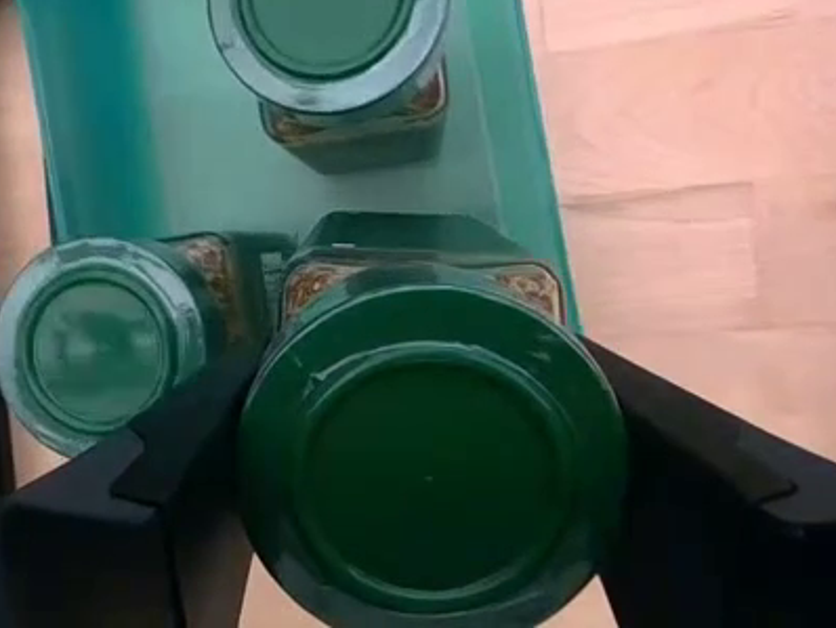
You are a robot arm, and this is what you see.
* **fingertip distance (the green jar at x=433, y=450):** 0.034 meters
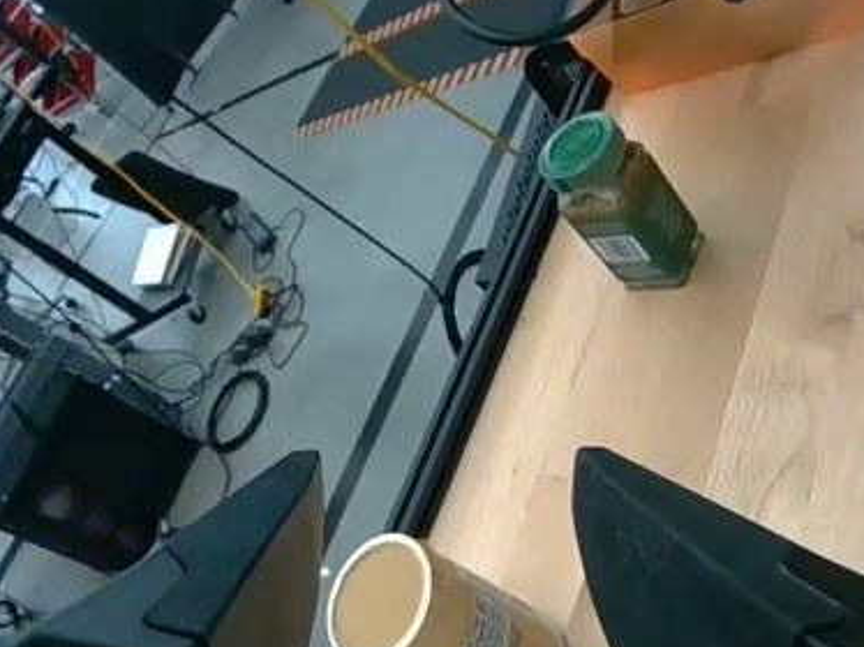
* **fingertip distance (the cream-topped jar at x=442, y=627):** 0.211 meters
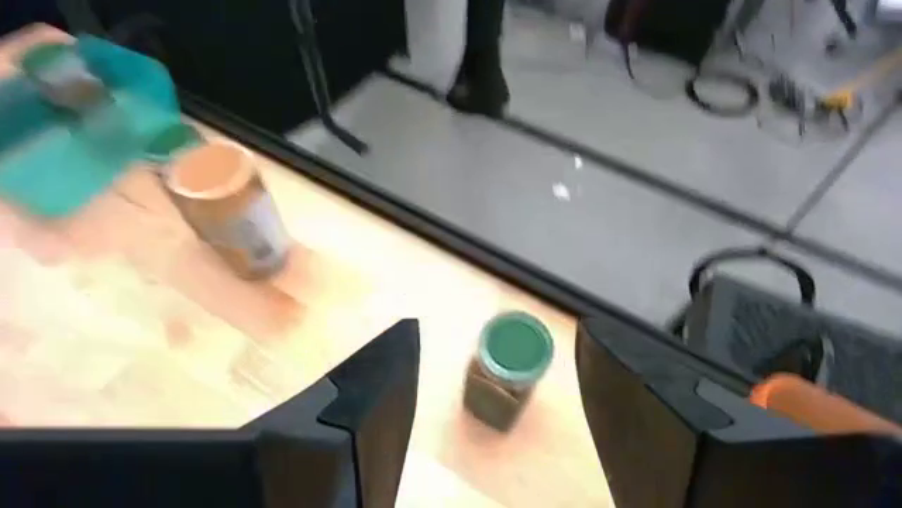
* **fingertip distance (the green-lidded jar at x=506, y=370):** 0.157 meters
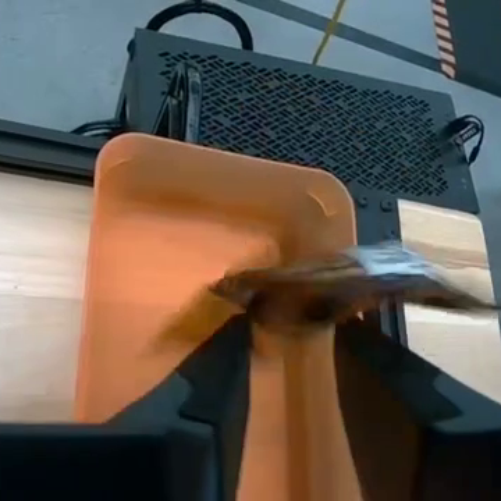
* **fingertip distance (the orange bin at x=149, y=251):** 0.153 meters
